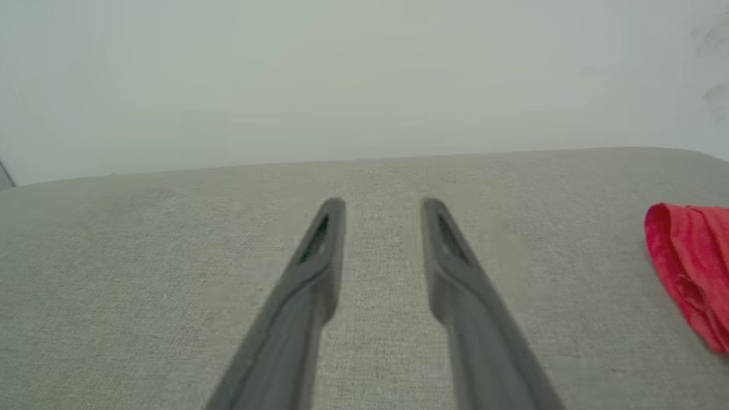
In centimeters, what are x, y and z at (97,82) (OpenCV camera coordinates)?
(-50.5, -23.2, 71.4)

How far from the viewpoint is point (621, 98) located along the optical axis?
0.58m

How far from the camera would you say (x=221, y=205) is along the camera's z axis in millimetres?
428

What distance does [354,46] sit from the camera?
0.61m

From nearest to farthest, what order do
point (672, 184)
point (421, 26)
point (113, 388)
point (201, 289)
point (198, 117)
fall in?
point (113, 388), point (201, 289), point (672, 184), point (421, 26), point (198, 117)

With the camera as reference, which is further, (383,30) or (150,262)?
(383,30)

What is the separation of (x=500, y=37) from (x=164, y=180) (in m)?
0.54

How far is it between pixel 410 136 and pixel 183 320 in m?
0.49

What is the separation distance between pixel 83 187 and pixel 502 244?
1.919 ft

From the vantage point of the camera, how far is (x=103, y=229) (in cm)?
41.5

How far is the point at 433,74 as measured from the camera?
24.00 inches

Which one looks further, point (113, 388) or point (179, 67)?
point (179, 67)

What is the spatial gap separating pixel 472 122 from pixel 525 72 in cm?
11.2

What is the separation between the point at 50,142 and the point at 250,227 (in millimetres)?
717

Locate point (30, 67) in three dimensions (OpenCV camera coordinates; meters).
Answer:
(-0.645, -0.264, 0.720)

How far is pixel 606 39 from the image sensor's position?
544 millimetres

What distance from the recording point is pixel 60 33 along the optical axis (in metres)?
0.67

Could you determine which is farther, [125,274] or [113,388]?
[125,274]

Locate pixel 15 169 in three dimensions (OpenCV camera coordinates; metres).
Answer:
(-0.796, -0.081, 0.863)

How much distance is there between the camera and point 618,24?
531 millimetres

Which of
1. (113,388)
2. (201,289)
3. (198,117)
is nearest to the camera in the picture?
(113,388)

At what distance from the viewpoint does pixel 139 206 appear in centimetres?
45.8

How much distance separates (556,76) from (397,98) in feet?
0.84
